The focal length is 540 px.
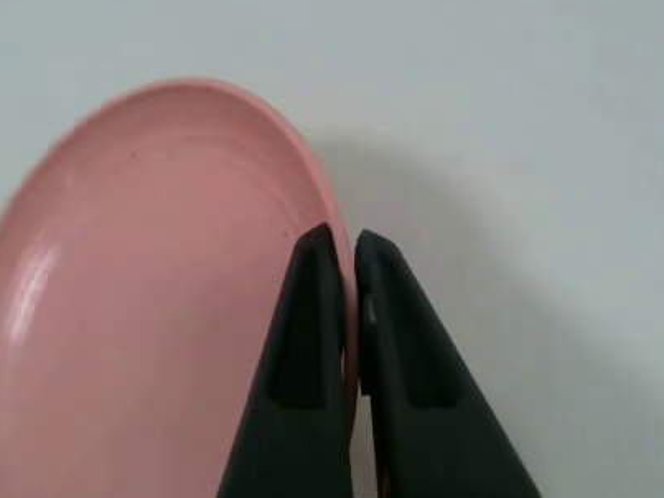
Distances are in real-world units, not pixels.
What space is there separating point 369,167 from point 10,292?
129mm

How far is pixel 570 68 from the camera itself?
0.176 meters

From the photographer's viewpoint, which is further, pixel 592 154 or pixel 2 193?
pixel 2 193

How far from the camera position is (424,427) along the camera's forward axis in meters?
0.074

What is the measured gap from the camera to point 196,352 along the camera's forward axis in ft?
0.475

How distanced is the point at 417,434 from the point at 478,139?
0.398 ft

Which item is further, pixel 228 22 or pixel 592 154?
pixel 228 22

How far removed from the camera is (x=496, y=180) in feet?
0.540

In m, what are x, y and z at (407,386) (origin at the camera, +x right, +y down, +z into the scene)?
(0.011, 0.021, 0.083)

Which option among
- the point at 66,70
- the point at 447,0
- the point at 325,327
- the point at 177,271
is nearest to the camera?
the point at 325,327

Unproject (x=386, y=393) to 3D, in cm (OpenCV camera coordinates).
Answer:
(0.8, 2.1, 7.9)

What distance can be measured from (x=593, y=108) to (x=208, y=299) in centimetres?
12.8

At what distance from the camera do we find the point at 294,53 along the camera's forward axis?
8.65 inches

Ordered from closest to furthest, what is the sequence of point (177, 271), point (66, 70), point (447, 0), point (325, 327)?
point (325, 327)
point (177, 271)
point (447, 0)
point (66, 70)

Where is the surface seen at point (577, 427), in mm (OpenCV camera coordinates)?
(57, 42, 127)

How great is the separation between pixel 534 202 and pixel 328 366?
0.325 ft

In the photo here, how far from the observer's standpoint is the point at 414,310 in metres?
0.094

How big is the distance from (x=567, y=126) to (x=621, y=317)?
62 millimetres

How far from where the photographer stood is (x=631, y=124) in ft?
0.524

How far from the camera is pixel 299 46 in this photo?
22.0cm

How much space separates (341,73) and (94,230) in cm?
10.7

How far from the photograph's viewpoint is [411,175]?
0.573 feet

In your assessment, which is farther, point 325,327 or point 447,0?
point 447,0
